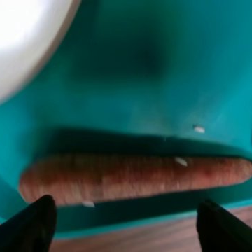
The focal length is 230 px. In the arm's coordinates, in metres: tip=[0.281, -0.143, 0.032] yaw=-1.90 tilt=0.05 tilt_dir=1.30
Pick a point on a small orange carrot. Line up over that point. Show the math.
Small orange carrot: pixel (137, 178)
Going straight down, the gripper lands at: (129, 161)
Offset right in the picture ≈ 0.006 m
Offset up in the picture ≈ -0.008 m
Picture right, in the arm's axes = (cos(yaw), sin(yaw)) = (cos(-1.90), sin(-1.90)) = (-0.323, -0.946)
Picture up, in the arm's axes = (-sin(yaw), cos(yaw)) = (0.946, -0.323)
Move = offset right × picture right + offset up × picture up = 0.006 × (-0.323, -0.946) + (-0.008) × (0.946, -0.323) = (-0.010, -0.003) m
Target = tip + move = (0.281, -0.143) + (-0.010, -0.003) = (0.271, -0.146) m
Distance to move = √((-0.010)² + (-0.003)²) = 0.010 m
Lined up to begin with (within 0.02 m)? 0.010 < 0.02, so yes
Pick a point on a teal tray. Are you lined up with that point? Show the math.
Teal tray: pixel (169, 84)
Going straight down, the gripper lands at: (129, 161)
Offset right in the picture ≈ 0.018 m
Offset up in the picture ≈ 0.042 m
Picture right, in the arm's axes = (cos(yaw), sin(yaw)) = (cos(-1.90), sin(-1.90)) = (-0.323, -0.946)
Picture up, in the arm's axes = (-sin(yaw), cos(yaw)) = (0.946, -0.323)
Move = offset right × picture right + offset up × picture up = 0.018 × (-0.323, -0.946) + 0.042 × (0.946, -0.323) = (0.034, -0.031) m
Target = tip + move = (0.281, -0.143) + (0.034, -0.031) = (0.315, -0.174) m
Distance to move = √(0.034² + (-0.031)²) = 0.046 m
Lined up (within 0.02 m)? 0.046 ≥ 0.02, so no
